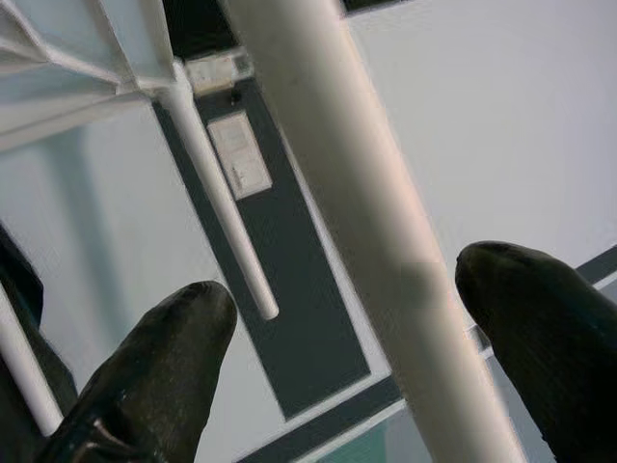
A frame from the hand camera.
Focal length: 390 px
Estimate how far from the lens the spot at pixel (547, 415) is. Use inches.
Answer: About 2.7 inches
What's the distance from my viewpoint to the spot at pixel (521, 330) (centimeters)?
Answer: About 7.6 centimeters
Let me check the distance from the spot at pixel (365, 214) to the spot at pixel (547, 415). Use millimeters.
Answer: About 54 millimeters
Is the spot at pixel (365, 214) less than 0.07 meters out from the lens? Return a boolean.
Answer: False
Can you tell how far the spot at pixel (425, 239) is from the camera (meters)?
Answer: About 0.103 meters
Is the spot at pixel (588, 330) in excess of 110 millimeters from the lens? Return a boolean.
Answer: False
